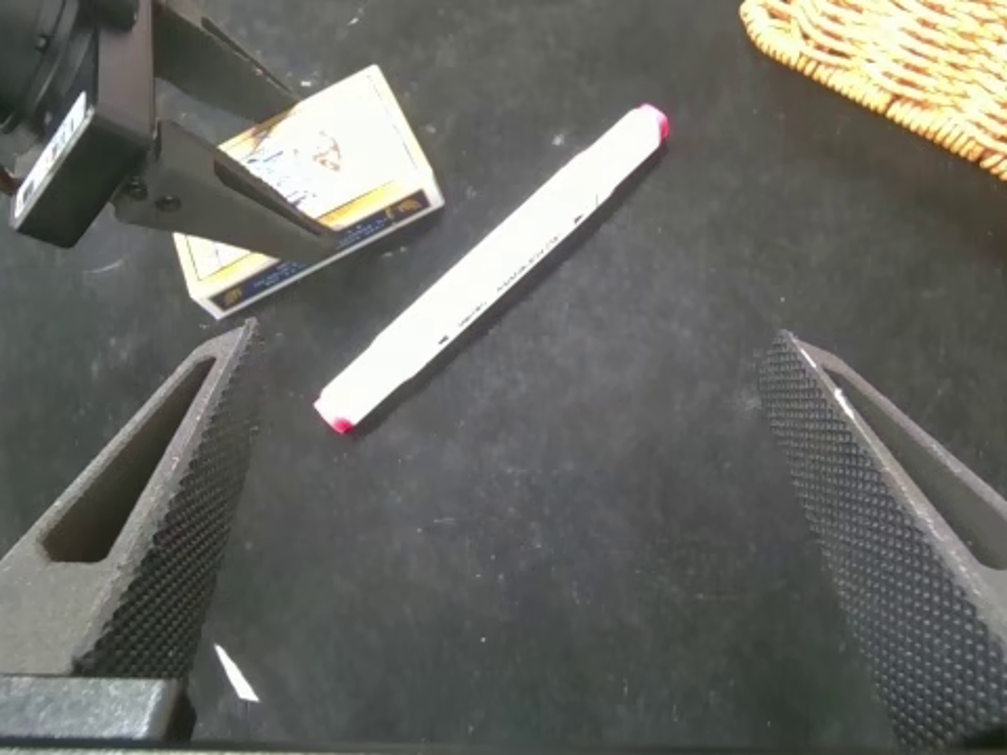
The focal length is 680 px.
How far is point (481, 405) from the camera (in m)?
0.216
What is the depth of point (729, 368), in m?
0.202
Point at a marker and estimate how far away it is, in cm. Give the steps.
Location: (563, 202)
Edge pixels: (325, 420), (659, 114)
Size in the image = sqrt((659 - 325)**2 + (420 - 114)**2) = 453 px
Physical size ~ 14.9 cm
Distance from the camera = focal length * physical size / size in the image = 680 * 14.9 / 453 = 22.4 cm
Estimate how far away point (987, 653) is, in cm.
7.1
